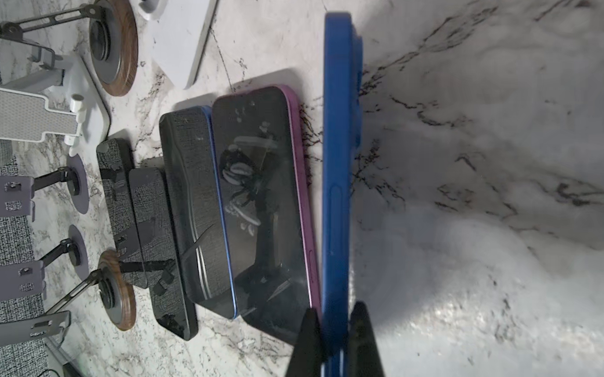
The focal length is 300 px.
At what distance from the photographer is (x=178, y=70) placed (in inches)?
8.48

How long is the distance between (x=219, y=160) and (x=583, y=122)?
0.600 feet

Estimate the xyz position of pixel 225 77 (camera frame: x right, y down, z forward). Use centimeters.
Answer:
(-5.0, -7.0, 19.5)

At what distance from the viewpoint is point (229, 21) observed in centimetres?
18.2

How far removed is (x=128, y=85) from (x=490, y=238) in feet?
1.019

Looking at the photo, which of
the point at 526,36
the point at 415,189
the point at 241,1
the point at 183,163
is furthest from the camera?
the point at 183,163

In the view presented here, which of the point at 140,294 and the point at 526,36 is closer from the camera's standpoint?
the point at 526,36

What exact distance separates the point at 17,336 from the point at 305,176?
0.372 metres

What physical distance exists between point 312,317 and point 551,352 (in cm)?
9.2

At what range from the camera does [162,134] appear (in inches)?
9.51

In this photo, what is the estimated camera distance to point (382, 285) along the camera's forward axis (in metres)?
0.148

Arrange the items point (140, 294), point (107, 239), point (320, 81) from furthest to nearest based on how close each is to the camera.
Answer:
1. point (107, 239)
2. point (140, 294)
3. point (320, 81)

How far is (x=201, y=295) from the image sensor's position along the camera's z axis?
25.0 centimetres

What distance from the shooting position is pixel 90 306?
1.622 ft

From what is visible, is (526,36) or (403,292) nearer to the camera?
(526,36)

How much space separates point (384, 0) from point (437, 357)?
0.494ft

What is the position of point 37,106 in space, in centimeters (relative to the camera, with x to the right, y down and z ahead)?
(-26.0, -7.8, 30.6)

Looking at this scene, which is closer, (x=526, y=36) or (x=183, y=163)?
(x=526, y=36)

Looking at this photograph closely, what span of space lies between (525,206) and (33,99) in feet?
1.320

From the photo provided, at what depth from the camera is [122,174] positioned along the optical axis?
30.6cm

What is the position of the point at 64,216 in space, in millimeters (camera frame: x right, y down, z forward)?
(-377, 39, 510)

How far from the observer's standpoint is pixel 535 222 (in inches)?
3.98

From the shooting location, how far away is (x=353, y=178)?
146mm
